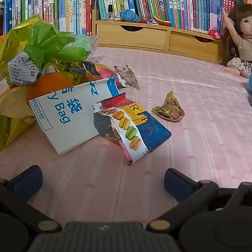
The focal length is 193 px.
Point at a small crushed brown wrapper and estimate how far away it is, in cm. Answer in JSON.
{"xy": [170, 110], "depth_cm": 21.9}
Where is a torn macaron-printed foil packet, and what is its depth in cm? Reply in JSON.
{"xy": [130, 127], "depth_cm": 16.6}
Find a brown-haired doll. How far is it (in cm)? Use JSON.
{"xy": [249, 42], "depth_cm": 40.4}
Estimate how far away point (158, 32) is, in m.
0.552
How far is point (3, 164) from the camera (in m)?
0.156
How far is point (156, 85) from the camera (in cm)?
31.5
